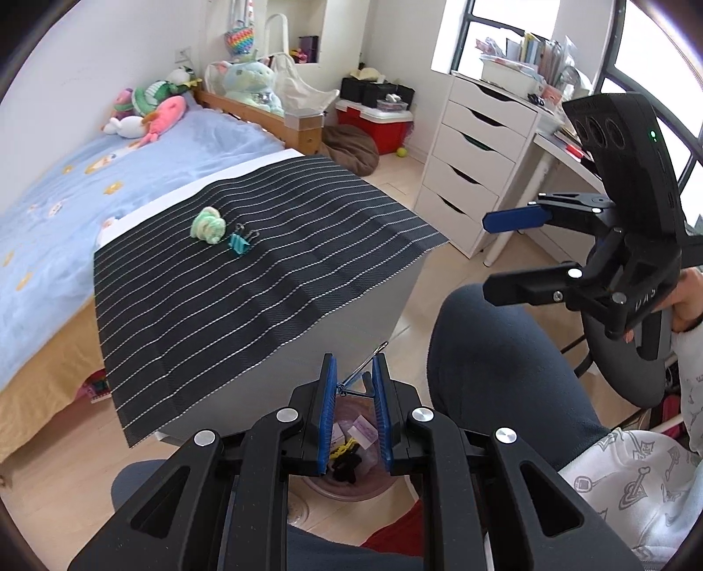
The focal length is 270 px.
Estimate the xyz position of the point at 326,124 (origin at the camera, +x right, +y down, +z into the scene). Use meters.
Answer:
(-0.183, -1.121, 1.487)

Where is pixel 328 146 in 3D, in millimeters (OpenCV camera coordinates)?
(-140, -832, 1314)

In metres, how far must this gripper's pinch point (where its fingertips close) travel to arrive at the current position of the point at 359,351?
0.319

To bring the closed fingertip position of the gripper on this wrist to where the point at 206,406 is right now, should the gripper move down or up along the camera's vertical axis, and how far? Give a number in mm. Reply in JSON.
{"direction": "down", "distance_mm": 60}

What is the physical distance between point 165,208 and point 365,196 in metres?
0.307

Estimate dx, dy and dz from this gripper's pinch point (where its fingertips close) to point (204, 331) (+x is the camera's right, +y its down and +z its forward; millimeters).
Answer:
(-136, -4, 88)

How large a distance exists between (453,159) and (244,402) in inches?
39.99

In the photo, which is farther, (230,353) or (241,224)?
(241,224)

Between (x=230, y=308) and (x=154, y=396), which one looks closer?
(x=154, y=396)

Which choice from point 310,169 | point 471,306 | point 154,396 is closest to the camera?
point 154,396

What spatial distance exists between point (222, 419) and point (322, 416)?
0.779ft

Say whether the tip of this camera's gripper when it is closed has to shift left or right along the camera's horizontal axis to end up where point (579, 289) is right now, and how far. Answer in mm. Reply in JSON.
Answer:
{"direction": "right", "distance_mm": 100}

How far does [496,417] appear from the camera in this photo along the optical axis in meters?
0.230

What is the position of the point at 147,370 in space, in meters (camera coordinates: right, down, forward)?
(-0.188, 0.066, 0.186)

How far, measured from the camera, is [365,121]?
1343 millimetres

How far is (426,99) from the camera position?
128.3cm

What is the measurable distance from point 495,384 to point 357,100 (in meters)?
1.699

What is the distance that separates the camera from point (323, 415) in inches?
3.20

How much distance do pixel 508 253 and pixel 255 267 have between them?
122.8 cm

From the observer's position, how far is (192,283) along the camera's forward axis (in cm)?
24.8

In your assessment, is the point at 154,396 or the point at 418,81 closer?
the point at 154,396

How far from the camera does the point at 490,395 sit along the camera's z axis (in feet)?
0.805

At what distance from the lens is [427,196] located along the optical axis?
1.073m

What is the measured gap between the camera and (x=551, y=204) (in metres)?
0.163

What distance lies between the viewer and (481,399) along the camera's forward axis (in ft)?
0.830

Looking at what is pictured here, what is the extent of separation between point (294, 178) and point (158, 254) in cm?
22.8

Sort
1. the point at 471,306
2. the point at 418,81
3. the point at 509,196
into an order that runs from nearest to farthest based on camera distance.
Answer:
the point at 471,306 → the point at 509,196 → the point at 418,81
